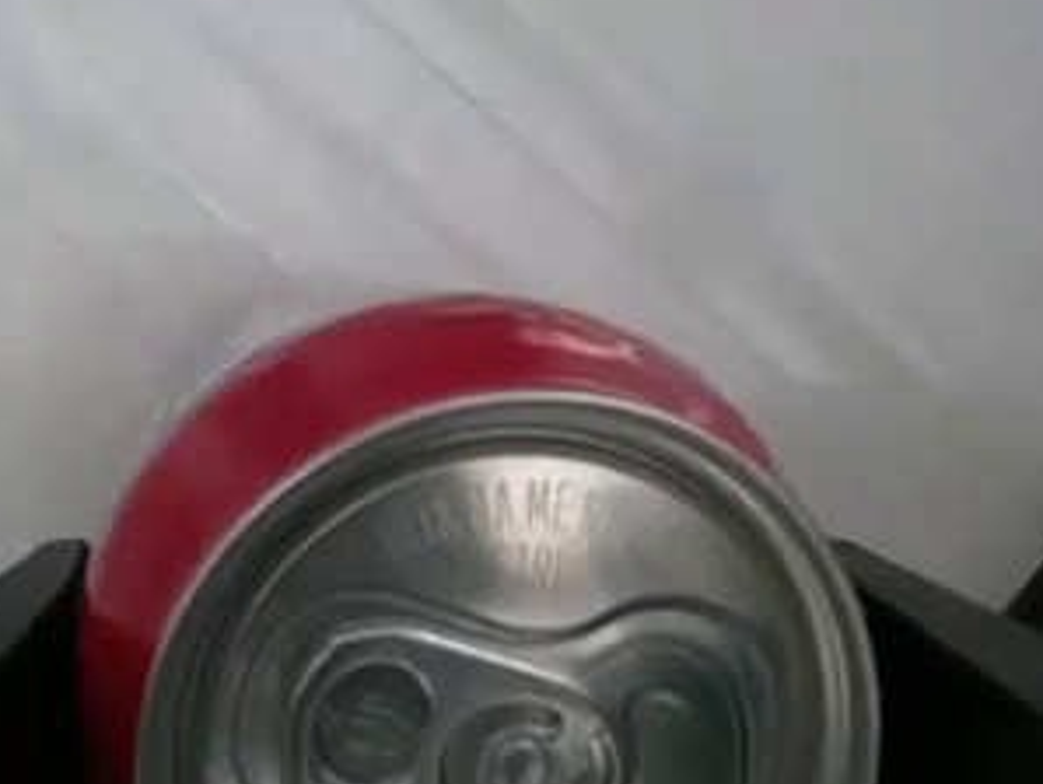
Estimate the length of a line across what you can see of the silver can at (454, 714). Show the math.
Physical size ≈ 5.6 cm
Edge pixels: (145, 714), (876, 714)
Size in the image = 876 − 145 = 731 px
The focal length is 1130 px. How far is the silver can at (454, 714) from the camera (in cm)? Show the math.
Depth = focal length × physical size ÷ size in the image = 1130 × 5.6 ÷ 731 = 8.7 cm
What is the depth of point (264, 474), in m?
0.08
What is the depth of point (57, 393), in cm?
20.1
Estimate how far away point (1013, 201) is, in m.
0.22
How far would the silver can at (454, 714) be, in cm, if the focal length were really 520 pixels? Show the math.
Depth = focal length × physical size ÷ size in the image = 520 × 5.6 ÷ 731 = 4.0 cm
